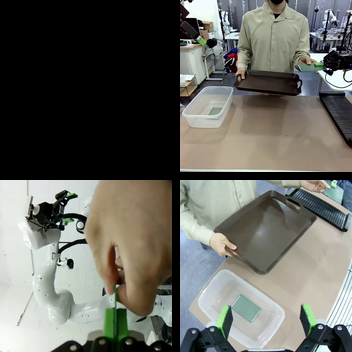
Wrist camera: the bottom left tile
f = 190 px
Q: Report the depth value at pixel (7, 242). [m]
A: That's 3.55 m.
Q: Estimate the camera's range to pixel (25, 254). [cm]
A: It's about 367 cm away.
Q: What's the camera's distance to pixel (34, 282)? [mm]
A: Depth: 910 mm.
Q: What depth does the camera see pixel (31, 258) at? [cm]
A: Around 371 cm.
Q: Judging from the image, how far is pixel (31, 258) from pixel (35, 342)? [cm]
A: It comes to 161 cm.
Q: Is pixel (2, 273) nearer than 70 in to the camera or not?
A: no
